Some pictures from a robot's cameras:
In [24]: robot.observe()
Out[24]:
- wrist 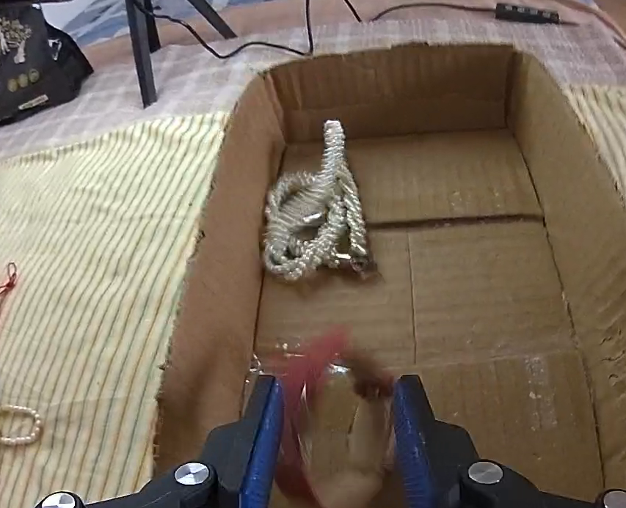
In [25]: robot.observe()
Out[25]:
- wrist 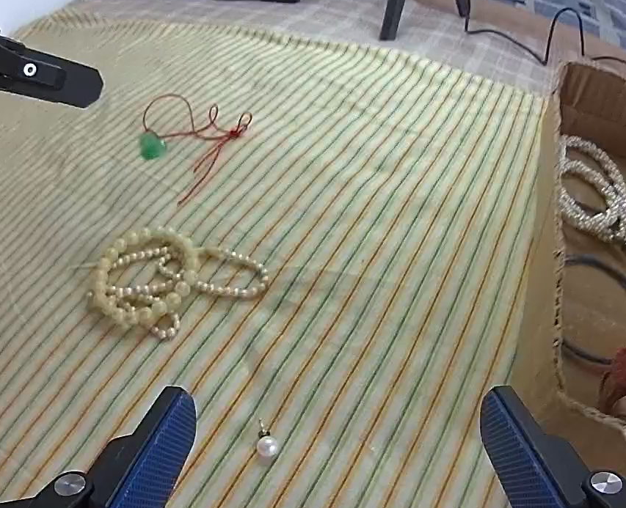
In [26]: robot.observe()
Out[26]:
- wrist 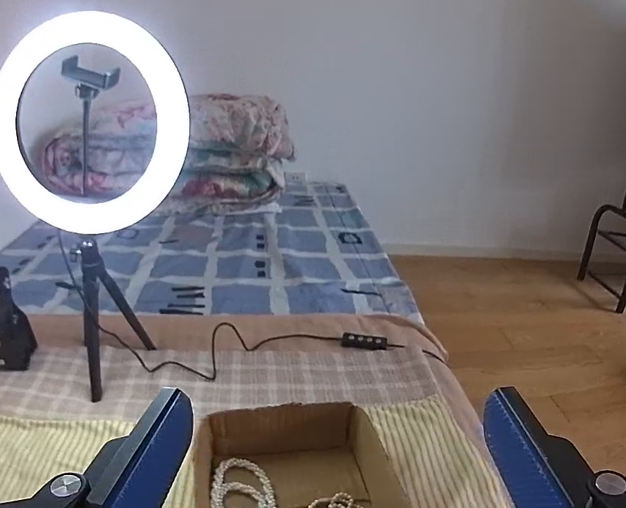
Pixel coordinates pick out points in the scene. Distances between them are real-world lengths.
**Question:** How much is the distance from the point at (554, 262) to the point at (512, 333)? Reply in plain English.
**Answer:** Looks like 31.8 in.

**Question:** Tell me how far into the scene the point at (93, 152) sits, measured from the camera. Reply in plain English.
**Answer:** Around 45.6 in.

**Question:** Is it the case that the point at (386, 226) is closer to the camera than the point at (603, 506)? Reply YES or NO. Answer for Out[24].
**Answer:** NO

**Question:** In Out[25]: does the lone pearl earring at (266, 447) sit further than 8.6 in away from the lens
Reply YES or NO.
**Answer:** NO

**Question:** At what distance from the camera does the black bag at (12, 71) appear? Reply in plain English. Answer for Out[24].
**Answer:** Roughly 16.9 in from the viewpoint.

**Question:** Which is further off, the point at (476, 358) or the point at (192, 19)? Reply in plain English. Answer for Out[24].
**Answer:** The more distant is the point at (192, 19).

